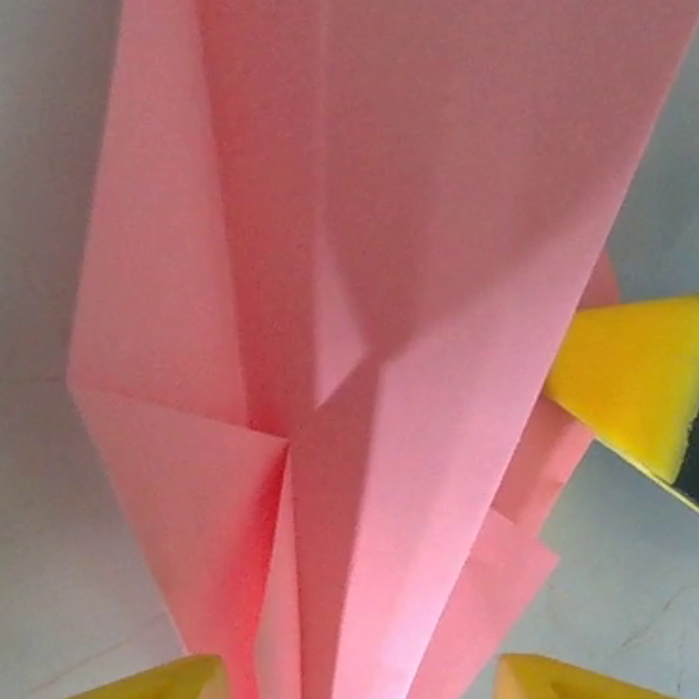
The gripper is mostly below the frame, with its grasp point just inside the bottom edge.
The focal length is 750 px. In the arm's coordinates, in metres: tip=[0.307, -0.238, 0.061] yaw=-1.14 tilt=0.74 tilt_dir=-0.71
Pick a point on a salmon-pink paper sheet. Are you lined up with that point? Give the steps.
Salmon-pink paper sheet: at (443, 180)
Where the gripper would land, going straight down: (311, 662)
Gap right in the picture ~ 0.014 m
Gap up in the picture ~ 0.063 m
Picture right, in the arm's axes = (cos(yaw), sin(yaw)) = (cos(-1.14), sin(-1.14)) = (0.418, -0.909)
Picture up, in the arm's axes = (-sin(yaw), cos(yaw)) = (0.909, 0.418)
Move = gap right * picture right + gap up * picture up = 0.014 * (0.418, -0.909) + 0.063 * (0.909, 0.418) = (0.063, 0.014) m
Target = tip + move = (0.307, -0.238) + (0.063, 0.014) = (0.370, -0.224) m
Length of the move = sqrt(0.063**2 + 0.014**2) = 0.065 m
Lined up (within 0.02 m)? 0.065 >= 0.02, so no
